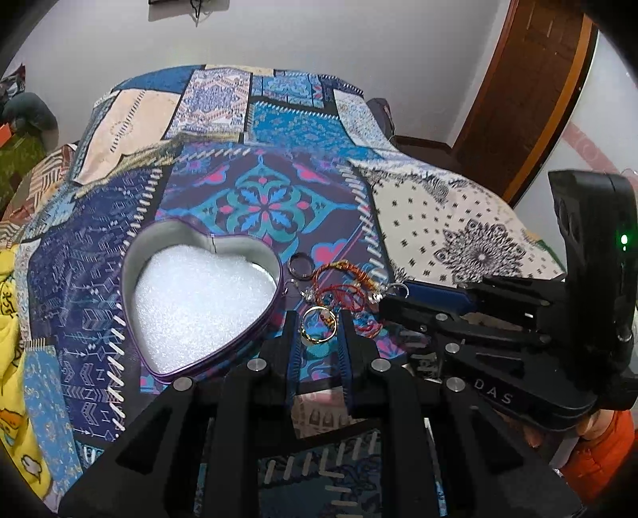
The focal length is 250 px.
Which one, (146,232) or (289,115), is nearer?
(146,232)

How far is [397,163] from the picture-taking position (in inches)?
13.50

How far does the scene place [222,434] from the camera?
46mm

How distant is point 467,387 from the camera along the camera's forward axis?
0.204ft

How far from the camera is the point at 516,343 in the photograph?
83mm

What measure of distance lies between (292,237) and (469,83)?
2198 mm

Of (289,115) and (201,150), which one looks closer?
(201,150)

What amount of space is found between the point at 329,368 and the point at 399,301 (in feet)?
0.200

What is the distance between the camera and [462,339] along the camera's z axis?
0.101m

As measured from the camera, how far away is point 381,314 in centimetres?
15.9

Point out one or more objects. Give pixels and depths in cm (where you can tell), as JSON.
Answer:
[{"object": "orange sleeve", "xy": [597, 450]}, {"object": "gold ring", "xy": [308, 337]}, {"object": "purple heart-shaped tin", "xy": [131, 254], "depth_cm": 11.8}, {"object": "dark band ring", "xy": [299, 266]}, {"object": "wooden door", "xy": [537, 100]}]

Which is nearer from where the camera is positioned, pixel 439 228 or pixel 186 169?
pixel 186 169

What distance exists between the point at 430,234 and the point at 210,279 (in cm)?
21.5

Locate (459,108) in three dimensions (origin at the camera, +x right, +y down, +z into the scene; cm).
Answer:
(119.0, -126.4, 155.8)

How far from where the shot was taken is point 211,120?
413 millimetres

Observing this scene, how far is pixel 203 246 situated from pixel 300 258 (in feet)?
0.240

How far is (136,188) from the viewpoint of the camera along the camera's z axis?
7.19 inches

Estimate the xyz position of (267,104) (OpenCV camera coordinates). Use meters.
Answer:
(-0.122, -0.350, 0.479)
